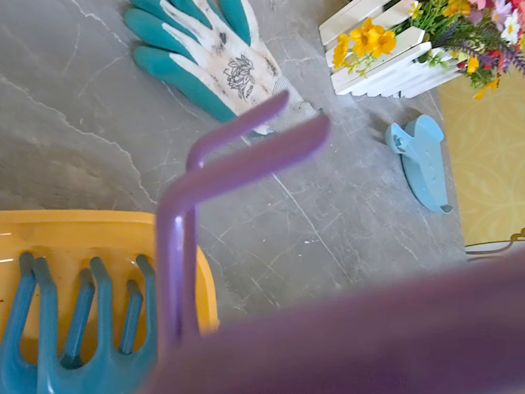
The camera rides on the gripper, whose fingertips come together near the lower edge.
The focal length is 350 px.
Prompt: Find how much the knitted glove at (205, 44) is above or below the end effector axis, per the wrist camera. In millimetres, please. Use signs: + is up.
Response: +54

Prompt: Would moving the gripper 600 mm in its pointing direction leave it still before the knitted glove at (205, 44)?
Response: no

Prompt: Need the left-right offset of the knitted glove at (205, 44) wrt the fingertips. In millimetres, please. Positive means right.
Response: -34

